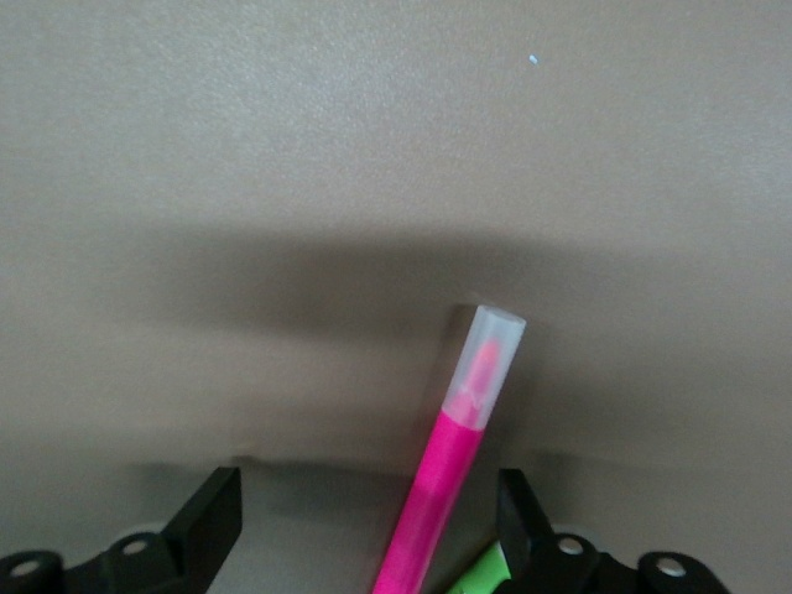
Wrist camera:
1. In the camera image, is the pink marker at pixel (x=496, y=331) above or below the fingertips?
above
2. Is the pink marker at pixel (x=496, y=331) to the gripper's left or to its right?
right
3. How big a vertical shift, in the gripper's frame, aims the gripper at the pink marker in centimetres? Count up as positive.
5.6
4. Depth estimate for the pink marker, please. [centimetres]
14.0
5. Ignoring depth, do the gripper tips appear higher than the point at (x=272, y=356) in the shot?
no
